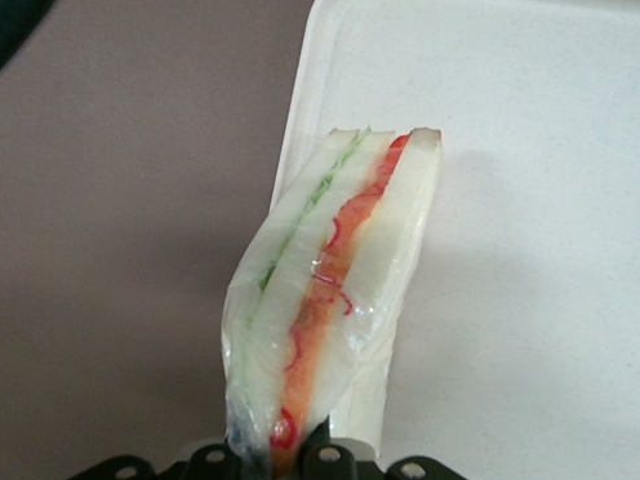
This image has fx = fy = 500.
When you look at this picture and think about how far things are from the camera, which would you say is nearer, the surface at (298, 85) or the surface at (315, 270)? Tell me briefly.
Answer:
The surface at (315, 270), I think.
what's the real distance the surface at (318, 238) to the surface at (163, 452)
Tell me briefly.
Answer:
Around 7.2 inches.
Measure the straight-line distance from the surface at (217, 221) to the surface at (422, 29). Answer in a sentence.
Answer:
They're about 5.1 inches apart.
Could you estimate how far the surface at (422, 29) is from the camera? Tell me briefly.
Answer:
Looks like 8.4 inches.
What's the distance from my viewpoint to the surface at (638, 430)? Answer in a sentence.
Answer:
It's about 7.9 inches away.
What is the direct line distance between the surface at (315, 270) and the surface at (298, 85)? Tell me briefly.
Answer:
Best guess: 4.4 inches.
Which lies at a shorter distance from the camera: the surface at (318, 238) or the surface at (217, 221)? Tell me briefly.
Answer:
The surface at (318, 238).
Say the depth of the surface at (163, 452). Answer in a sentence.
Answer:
I'd say 10.6 inches.
